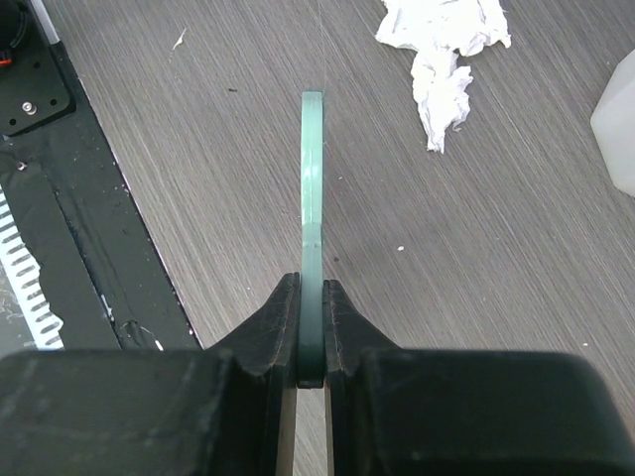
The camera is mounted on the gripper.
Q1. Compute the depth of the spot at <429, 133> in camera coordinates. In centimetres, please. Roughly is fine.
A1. Close to 34 cm.

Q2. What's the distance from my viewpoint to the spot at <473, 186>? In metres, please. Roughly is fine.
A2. Its depth is about 0.34 m.

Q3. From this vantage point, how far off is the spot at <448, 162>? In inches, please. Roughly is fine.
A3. Around 13 in.

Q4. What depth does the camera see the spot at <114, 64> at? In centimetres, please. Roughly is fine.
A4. I'd estimate 36 cm.

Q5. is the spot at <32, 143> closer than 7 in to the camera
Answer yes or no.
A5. No

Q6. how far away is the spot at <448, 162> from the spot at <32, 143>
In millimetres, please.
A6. roughly 376 mm

